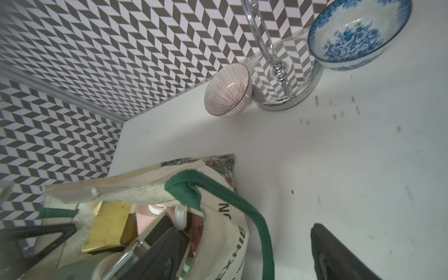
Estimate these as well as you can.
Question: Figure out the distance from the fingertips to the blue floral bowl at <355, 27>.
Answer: 14.7 in

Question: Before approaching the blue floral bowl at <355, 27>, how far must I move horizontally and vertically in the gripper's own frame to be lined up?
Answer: 8.6 in right; 5.3 in up

